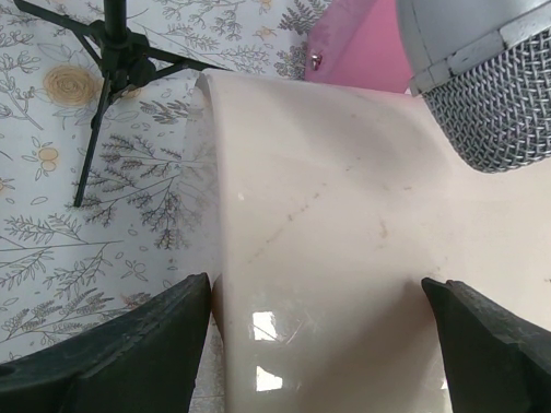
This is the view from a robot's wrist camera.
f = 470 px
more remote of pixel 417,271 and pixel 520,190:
pixel 520,190
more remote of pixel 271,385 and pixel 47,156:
pixel 47,156
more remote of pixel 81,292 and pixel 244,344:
pixel 81,292
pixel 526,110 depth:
108 mm
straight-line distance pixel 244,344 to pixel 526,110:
92 mm
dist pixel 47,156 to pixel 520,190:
347 mm
